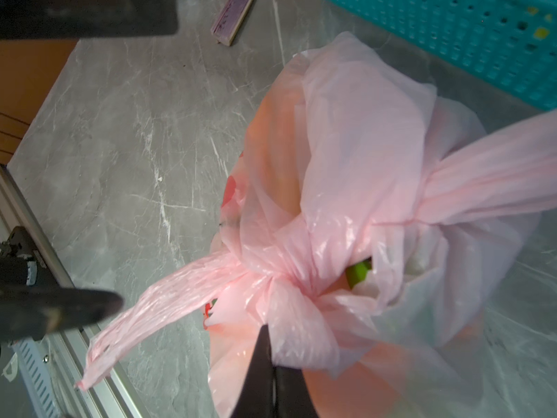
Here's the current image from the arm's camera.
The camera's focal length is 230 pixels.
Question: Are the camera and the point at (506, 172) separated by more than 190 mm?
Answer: no

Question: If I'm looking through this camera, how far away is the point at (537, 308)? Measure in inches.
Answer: about 6.7 in

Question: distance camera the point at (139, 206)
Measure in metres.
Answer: about 0.325 m

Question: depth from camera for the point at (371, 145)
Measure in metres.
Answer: about 0.089 m

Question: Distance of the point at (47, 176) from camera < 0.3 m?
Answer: no

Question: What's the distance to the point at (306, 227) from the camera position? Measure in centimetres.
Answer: about 8.9 cm

